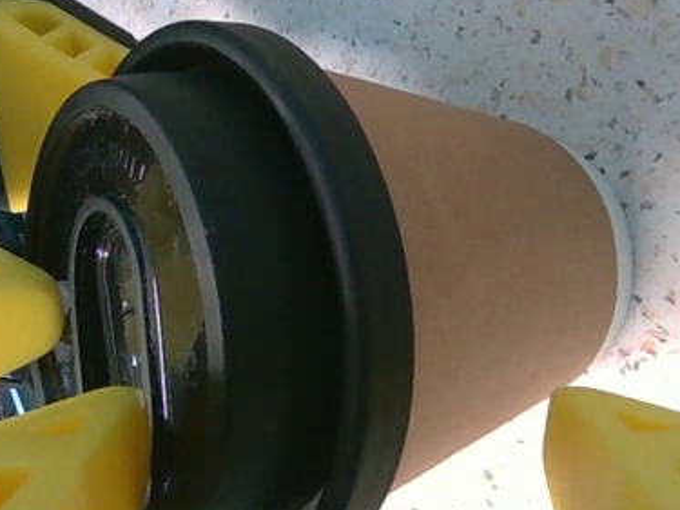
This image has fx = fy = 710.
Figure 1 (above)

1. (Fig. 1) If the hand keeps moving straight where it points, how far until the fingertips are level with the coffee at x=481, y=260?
16 mm along the approach axis.
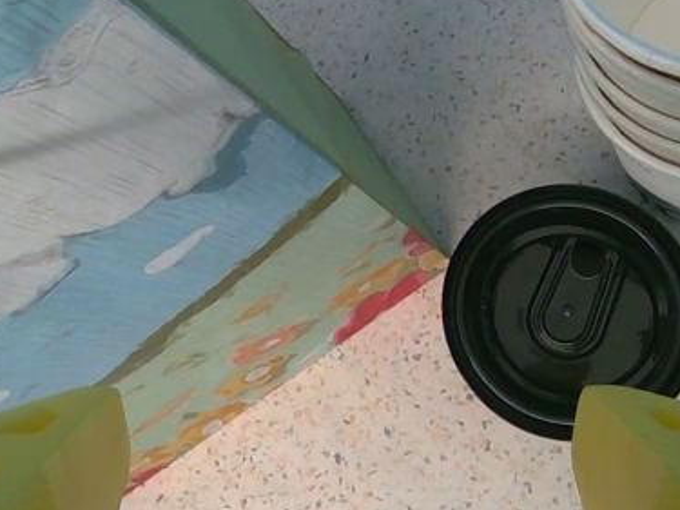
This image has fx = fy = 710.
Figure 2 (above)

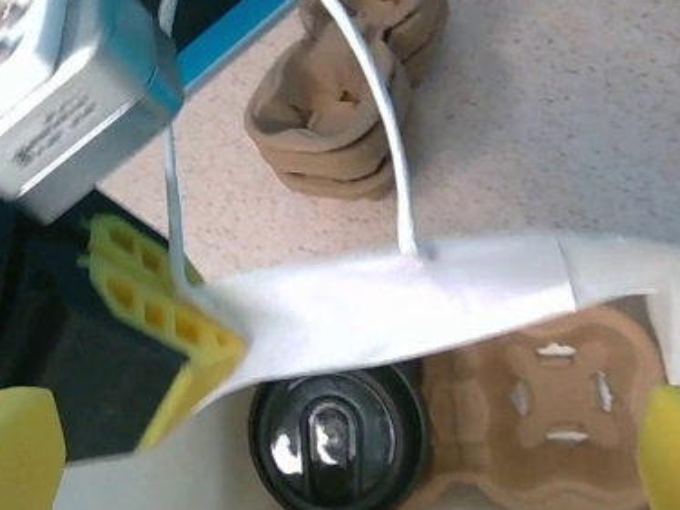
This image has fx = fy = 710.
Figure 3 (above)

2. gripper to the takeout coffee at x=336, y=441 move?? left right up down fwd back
The move is 3 mm left, 194 mm down and 171 mm forward.
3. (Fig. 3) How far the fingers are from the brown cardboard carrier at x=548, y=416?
339 mm in a straight line.
